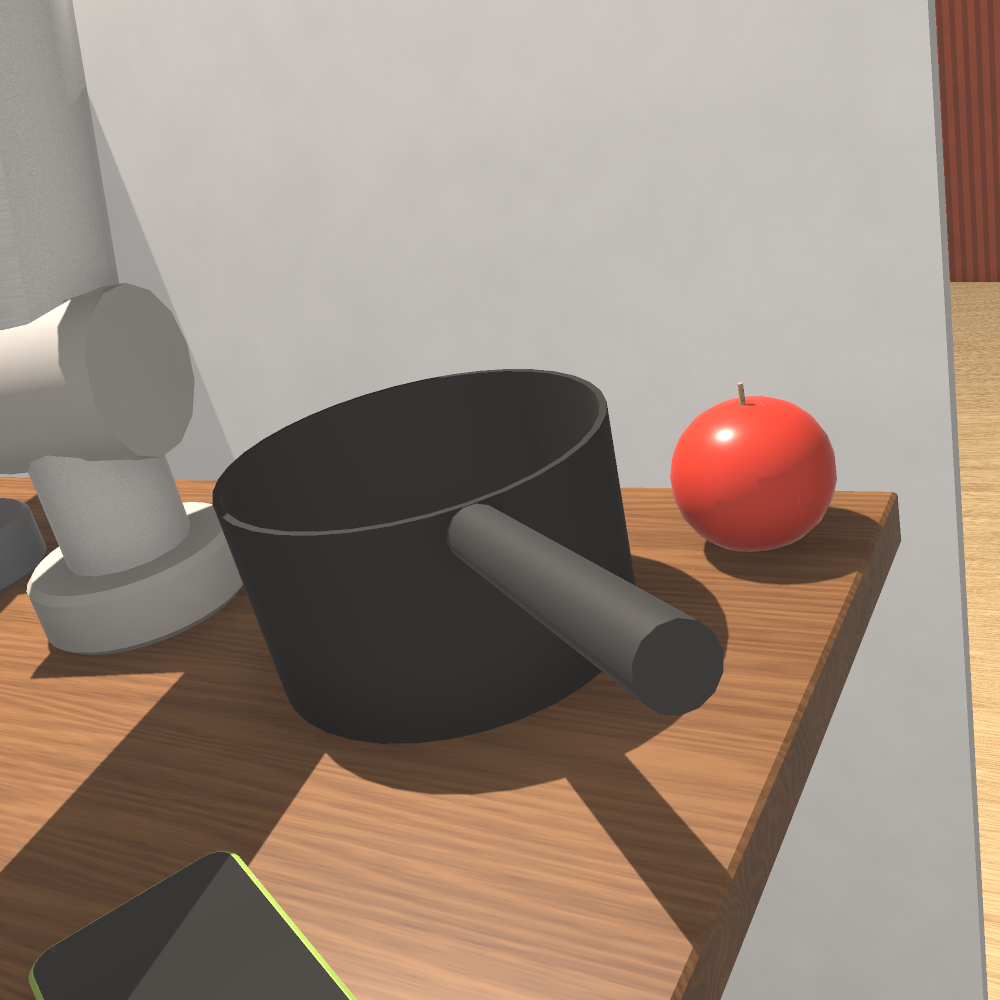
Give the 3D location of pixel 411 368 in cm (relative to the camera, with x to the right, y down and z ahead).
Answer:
(-6.2, -9.2, 77.4)

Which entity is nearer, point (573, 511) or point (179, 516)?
point (573, 511)

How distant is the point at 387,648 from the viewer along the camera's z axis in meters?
0.415

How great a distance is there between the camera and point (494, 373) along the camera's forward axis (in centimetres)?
53.4

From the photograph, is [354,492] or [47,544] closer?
[354,492]

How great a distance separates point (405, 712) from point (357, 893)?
80mm

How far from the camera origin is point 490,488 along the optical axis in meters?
0.562

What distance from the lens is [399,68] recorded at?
26.52 inches

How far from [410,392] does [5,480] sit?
48.3 cm

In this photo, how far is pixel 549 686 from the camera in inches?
17.10

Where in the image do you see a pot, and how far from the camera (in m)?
(407, 587), 0.403 m

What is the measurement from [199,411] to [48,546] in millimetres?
208

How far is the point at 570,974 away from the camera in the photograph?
12.43 inches

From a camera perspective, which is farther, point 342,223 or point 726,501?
point 342,223

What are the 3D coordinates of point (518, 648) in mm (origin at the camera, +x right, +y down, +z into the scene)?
(7, 57, 422)

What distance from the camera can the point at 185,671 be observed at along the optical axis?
1.733ft

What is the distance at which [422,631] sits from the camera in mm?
411

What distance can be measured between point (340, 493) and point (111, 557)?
0.404 ft
